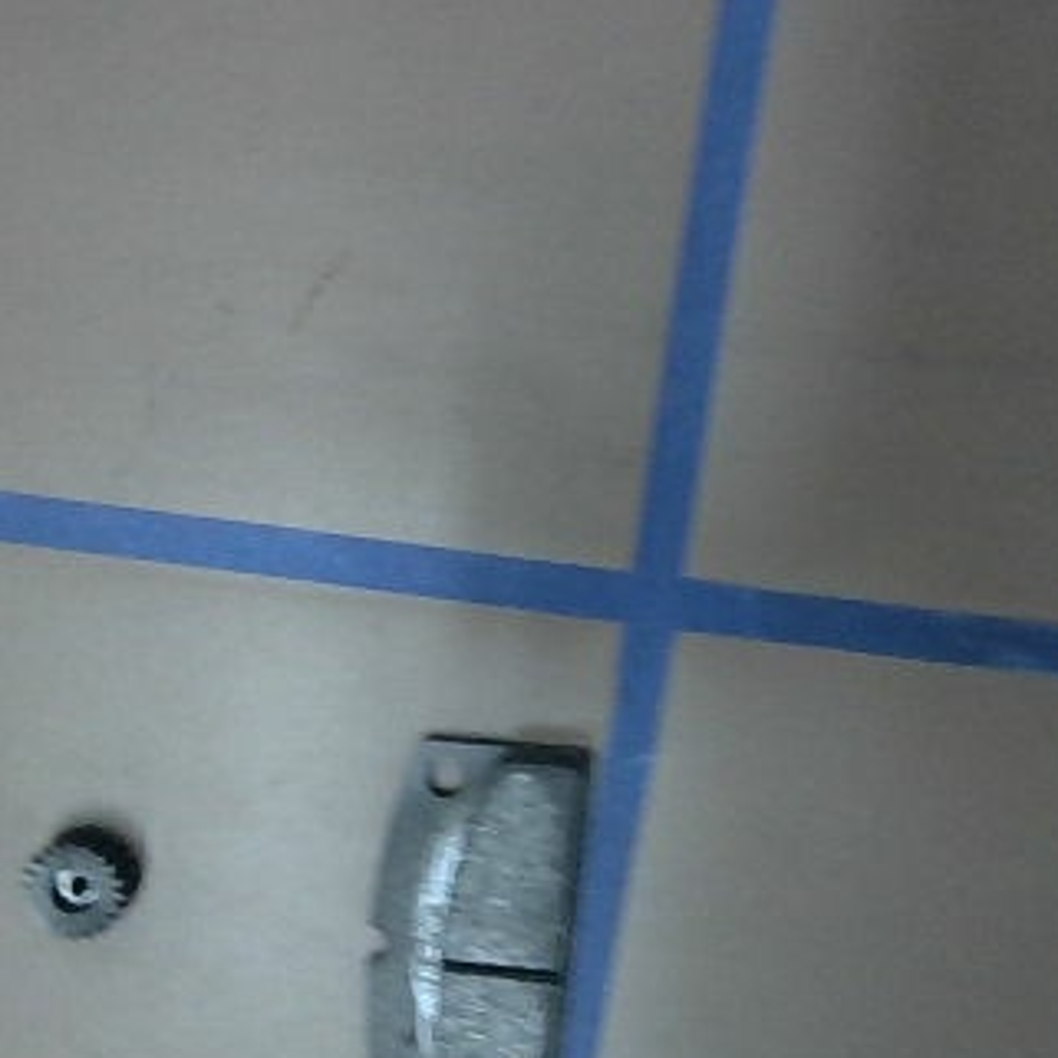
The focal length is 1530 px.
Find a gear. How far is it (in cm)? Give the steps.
Position in the image: (87, 875)
Endpoints: (43, 920), (122, 841)
Size in pixels = √((122 − 43)² + (920 − 841)²) = 112 px
Physical size ≈ 2.2 cm
Depth = focal length × physical size / size in pixels = 1530 × 2.2 / 112 = 30.1 cm
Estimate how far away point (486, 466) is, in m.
0.289
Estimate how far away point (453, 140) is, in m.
0.274
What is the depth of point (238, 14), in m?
0.272
